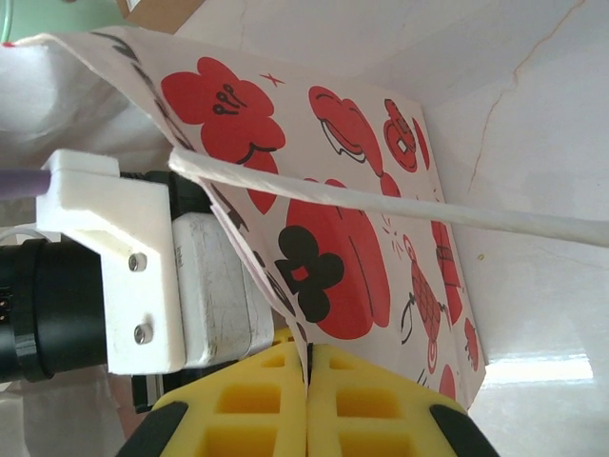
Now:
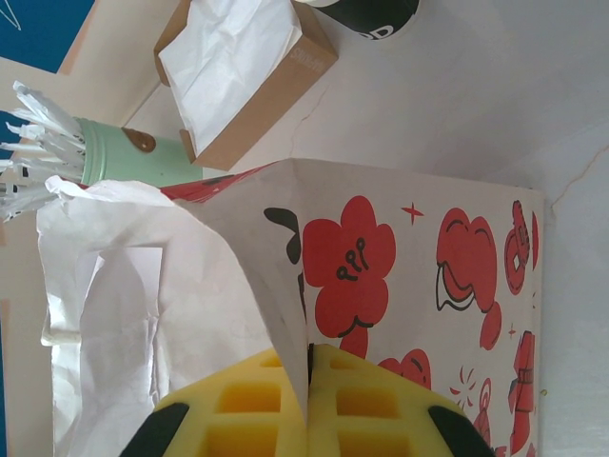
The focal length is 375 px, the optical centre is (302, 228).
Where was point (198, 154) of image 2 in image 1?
[133, 7]
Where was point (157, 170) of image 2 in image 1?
[83, 26]
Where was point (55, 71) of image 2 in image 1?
out of view
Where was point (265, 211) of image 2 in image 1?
moved
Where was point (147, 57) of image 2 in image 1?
out of view
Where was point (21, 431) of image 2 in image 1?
out of view
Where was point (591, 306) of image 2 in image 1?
[537, 171]
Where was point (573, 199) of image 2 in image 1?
[538, 61]
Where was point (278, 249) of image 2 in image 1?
moved
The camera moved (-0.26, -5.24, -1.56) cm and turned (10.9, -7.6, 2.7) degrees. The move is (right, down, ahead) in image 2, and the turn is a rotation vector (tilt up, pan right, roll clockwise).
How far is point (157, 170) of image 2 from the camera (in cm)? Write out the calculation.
Same point in image 1: (83, 26)
Lens distortion: small
Without the rotation = (83, 26) rotated by (-10.9, 7.6, -2.7) degrees = (152, 127)
Shift in y = 127 - 170 = -43 px
Pixels from centre = 127 - 228 = -101 px
Depth = (focal length * move down - pixels from centre * move ahead) / shift = (375 * (-5.24) - (-101) * (-1.56)) / (-43) = (-1965 - 157.56) / (-43) = -2122.56 / (-43) = 49.4 cm
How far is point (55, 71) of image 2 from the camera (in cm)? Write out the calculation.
Same point in image 1: out of view, so can't triangulate
Depth ~ 57.8 cm
